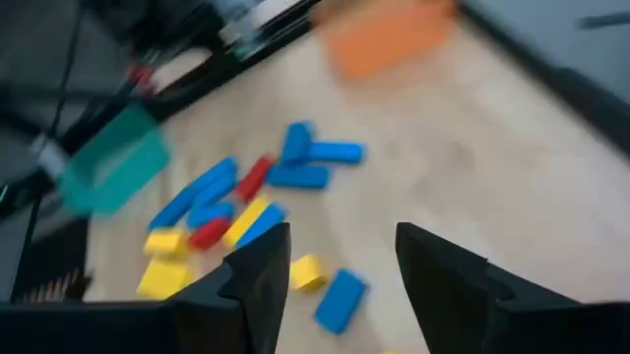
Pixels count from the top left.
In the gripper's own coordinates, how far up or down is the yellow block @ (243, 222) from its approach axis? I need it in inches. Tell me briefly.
Shift 6.0 inches down.

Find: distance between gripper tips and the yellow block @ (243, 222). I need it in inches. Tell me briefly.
13.6 inches.

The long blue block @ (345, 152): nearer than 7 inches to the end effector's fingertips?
No.

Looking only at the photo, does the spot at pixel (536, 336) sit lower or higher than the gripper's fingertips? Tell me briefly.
The spot at pixel (536, 336) is lower in the photo.

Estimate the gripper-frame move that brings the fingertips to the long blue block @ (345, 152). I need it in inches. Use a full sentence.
It's 1.1 inches to the right, 2.4 inches down and 12.4 inches forward in the gripper's frame.

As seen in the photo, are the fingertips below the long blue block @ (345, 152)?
Yes.

